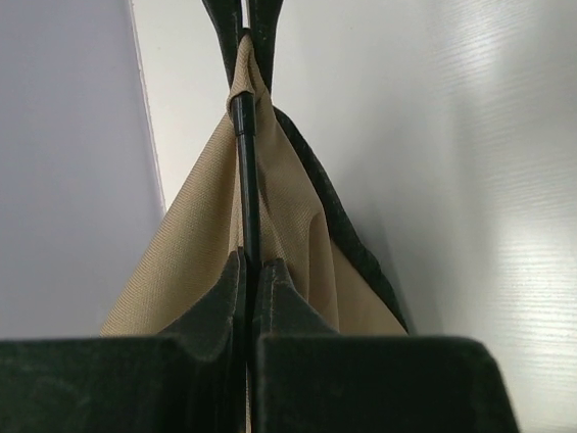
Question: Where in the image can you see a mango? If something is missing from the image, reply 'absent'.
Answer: absent

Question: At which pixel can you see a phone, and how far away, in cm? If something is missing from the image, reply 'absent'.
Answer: absent

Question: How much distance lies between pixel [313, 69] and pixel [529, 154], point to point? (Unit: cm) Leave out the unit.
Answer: 22.9

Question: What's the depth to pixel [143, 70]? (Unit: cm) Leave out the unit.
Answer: 60.0

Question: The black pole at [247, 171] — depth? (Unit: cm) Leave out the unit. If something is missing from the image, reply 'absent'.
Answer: 13.5

